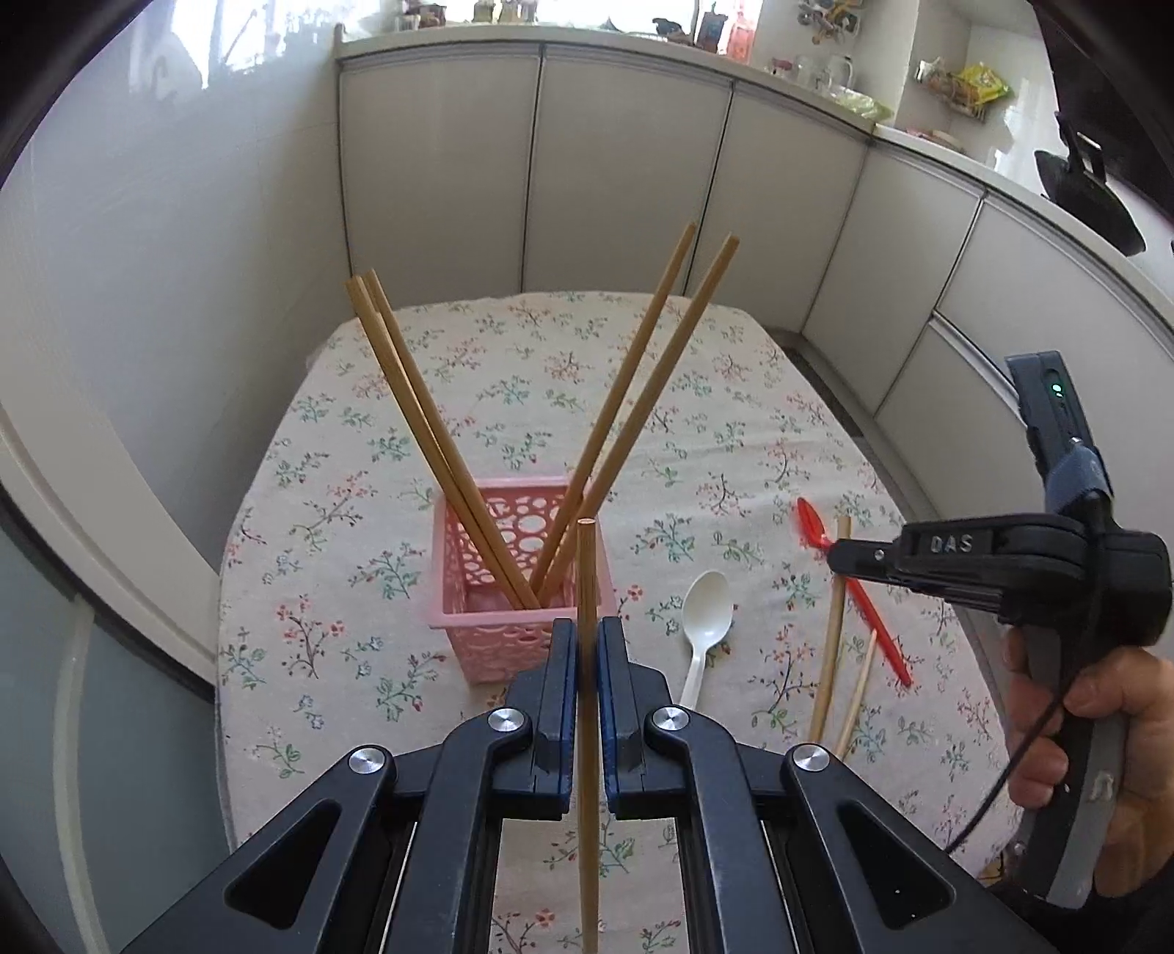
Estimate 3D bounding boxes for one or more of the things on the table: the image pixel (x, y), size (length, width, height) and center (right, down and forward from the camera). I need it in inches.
white plastic spoon: [708, 605], [3.7, 1.4, 0.6], [3.1, 4.2, 11.0] in

